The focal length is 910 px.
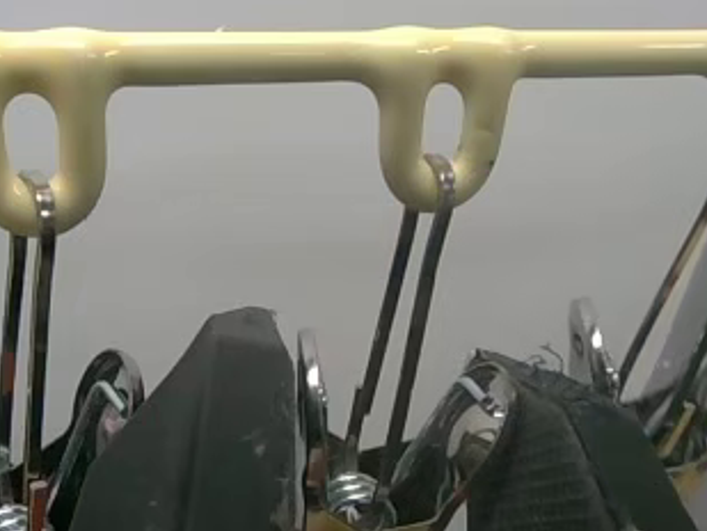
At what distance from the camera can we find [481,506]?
0.095 meters

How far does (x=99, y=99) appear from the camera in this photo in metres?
0.116

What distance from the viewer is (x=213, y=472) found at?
0.069 m

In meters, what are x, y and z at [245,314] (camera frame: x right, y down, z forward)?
(-0.013, 0.006, 0.108)

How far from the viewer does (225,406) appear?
0.079m

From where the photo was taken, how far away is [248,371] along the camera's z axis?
0.088 meters

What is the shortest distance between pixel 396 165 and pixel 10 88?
0.054 meters

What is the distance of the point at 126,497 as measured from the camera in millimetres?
68

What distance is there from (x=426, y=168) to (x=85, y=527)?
8.1cm

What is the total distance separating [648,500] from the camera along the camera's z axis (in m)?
0.073

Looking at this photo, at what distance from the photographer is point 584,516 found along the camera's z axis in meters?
0.074

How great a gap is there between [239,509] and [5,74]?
69 mm

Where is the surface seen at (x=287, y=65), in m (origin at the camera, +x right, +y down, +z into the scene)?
(-0.009, -0.027, 0.123)

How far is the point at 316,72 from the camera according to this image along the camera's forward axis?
0.406 feet

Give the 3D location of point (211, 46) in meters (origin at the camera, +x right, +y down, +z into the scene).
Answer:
(-0.019, -0.029, 0.120)
